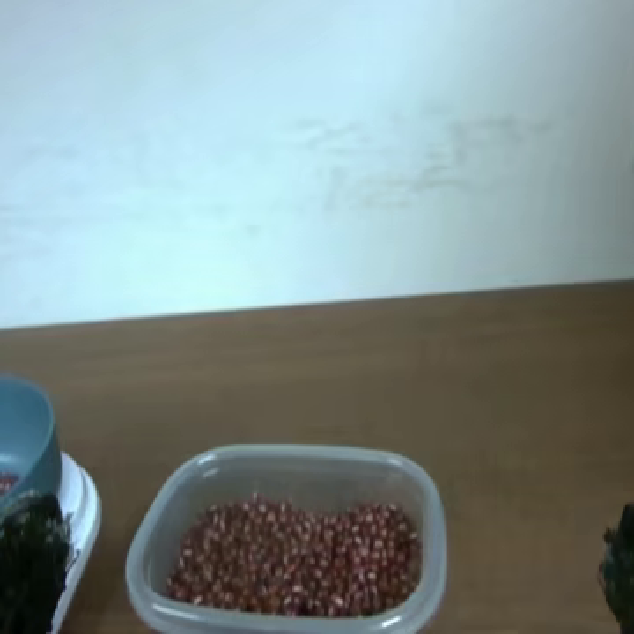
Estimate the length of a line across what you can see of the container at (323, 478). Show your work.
Physical span ~ 16.1 cm
Opposite edges: (134, 539), (444, 539)
Span in pixels = 444 - 134 = 310 px
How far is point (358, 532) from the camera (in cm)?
33.5
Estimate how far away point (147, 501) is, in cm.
42.2
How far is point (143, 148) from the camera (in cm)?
58.8
